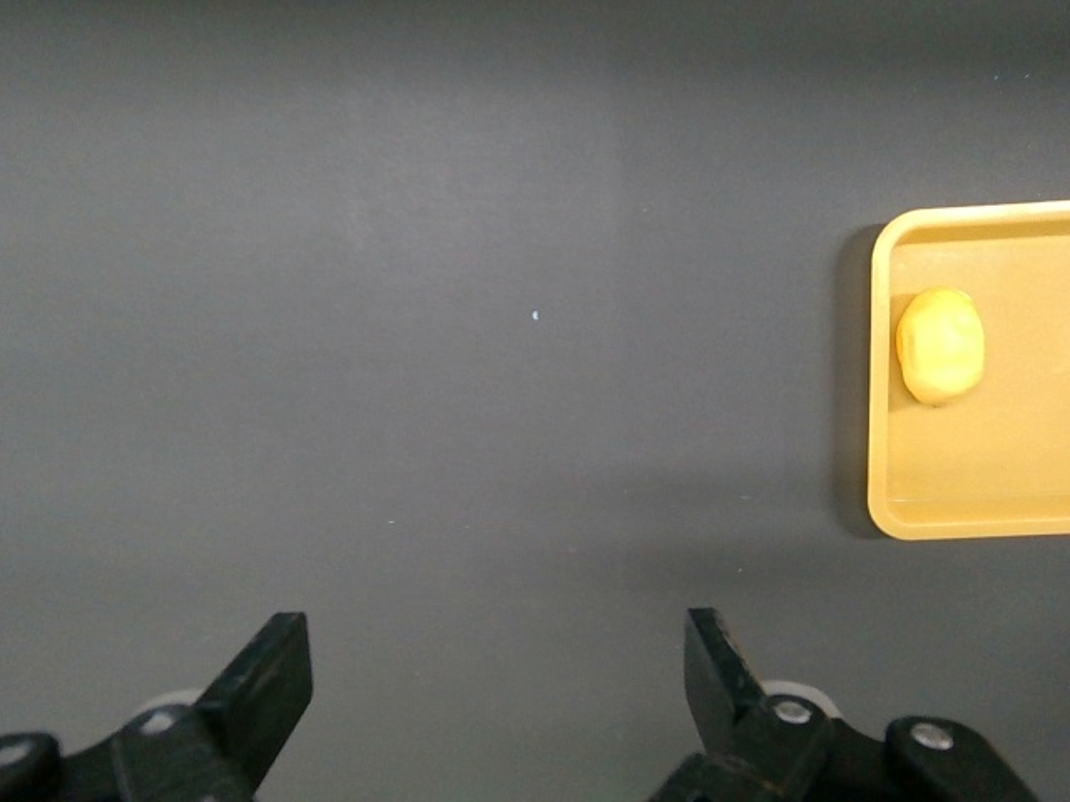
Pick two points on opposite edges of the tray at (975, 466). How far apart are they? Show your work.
Physical size ≈ 26.2 cm
Edge pixels: (968, 208), (968, 537)
Size in the image = 537 − 208 = 329 px
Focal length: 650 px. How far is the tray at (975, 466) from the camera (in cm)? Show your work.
Distance = focal length × physical size ÷ size in the image = 650 × 26.2 ÷ 329 = 51.8 cm
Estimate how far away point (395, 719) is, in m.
0.596
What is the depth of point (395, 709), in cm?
59.5
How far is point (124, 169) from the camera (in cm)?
53.3
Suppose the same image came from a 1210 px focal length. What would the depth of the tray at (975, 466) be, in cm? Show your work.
Distance = focal length × physical size ÷ size in the image = 1210 × 26.2 ÷ 329 = 96.4 cm
